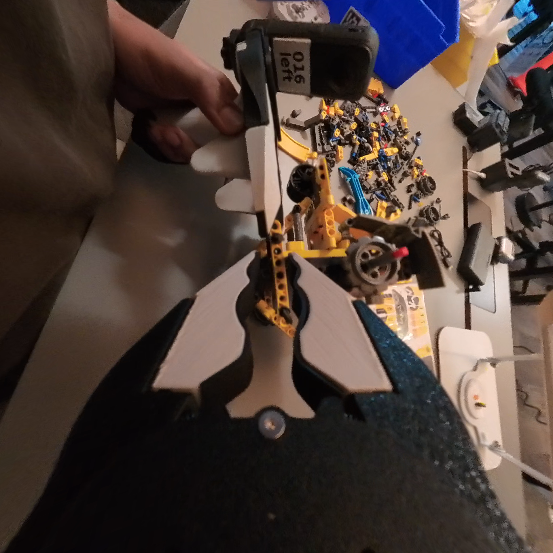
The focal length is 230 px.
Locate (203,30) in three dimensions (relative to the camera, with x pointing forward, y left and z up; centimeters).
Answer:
(28.7, 9.0, 30.5)

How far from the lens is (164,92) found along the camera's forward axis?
0.166 m

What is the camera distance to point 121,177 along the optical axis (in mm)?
222

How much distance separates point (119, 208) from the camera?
8.52 inches

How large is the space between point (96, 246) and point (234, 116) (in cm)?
16.1

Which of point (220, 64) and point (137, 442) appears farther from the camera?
point (220, 64)

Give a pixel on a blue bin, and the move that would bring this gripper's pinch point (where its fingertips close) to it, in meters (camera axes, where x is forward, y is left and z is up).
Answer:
[398, 32], offset (0.212, -0.191, 0.369)

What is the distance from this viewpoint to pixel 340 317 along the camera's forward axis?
86 mm

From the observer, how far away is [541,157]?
2.837 m

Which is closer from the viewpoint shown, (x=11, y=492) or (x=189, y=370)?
(x=189, y=370)

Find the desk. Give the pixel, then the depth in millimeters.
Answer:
(149,269), 220 millimeters

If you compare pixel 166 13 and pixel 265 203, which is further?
pixel 166 13

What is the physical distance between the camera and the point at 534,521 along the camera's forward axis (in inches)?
66.65

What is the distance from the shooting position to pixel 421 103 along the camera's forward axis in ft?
1.602

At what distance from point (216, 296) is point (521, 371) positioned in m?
2.942

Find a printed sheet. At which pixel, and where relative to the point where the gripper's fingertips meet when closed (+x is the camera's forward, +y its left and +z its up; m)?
(401, 311), offset (0.210, -0.194, -0.069)

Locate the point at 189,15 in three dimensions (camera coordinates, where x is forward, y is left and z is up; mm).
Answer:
(281, 105, 315)

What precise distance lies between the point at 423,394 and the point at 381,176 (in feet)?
1.324

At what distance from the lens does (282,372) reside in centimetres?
26.2

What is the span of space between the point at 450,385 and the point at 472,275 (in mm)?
208
